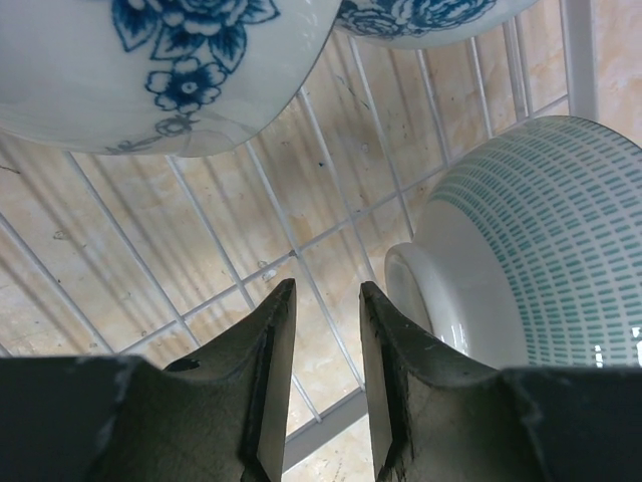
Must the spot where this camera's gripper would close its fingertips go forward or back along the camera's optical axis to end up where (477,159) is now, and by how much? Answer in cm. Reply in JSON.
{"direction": "back", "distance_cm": 1.9}

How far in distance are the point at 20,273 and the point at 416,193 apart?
0.655 ft

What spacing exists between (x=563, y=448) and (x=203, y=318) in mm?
193

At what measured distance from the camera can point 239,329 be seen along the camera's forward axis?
9.8 centimetres

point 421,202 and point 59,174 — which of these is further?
point 421,202

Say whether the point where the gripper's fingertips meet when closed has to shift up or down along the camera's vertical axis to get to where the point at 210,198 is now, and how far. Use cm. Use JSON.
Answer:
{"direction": "up", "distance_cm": 4.0}

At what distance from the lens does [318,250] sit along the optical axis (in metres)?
0.217

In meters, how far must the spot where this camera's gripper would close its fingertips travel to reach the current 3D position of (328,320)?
0.088

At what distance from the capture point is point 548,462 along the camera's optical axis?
0.095ft

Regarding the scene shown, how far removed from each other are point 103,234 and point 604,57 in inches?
12.56

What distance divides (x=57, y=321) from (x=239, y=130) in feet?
0.499

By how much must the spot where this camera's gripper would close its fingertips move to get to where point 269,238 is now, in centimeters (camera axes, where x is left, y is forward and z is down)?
(3.0, 5.5, -2.1)

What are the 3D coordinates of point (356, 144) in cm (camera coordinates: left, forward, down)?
(-1.6, 20.7, -5.1)

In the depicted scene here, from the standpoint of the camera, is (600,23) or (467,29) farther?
(600,23)

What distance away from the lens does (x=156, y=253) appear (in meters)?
0.184

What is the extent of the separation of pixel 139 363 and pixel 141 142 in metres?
0.052

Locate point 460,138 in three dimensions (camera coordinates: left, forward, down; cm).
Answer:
(-8.0, 23.2, -6.1)

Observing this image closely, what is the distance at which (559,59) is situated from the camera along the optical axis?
243mm

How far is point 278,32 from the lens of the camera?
0.207ft

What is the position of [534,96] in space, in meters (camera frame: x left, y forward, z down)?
(-0.131, 0.244, -0.091)

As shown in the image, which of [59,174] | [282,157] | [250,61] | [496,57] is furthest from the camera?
[496,57]

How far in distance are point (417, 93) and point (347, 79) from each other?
0.141ft

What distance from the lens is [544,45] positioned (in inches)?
9.27

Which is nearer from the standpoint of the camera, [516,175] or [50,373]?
[50,373]

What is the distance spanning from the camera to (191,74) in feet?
0.200

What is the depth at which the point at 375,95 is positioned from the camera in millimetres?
203

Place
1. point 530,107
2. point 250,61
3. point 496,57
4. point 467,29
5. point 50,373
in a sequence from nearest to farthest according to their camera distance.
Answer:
point 50,373 < point 250,61 < point 467,29 < point 496,57 < point 530,107
